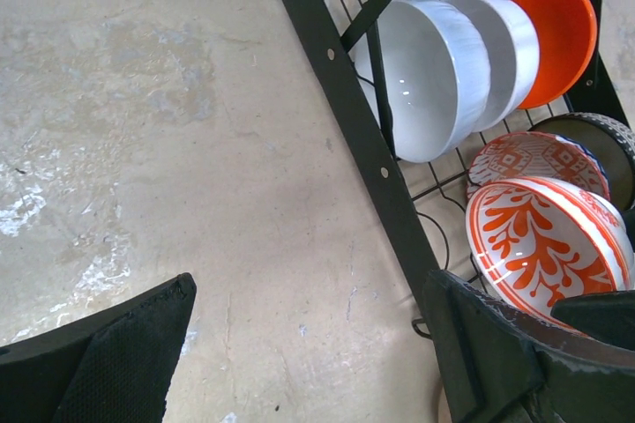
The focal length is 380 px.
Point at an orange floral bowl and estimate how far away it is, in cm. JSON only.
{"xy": [546, 228], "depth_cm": 26.1}
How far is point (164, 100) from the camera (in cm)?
28.3
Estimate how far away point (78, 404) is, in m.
0.08
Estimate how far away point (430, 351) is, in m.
0.34
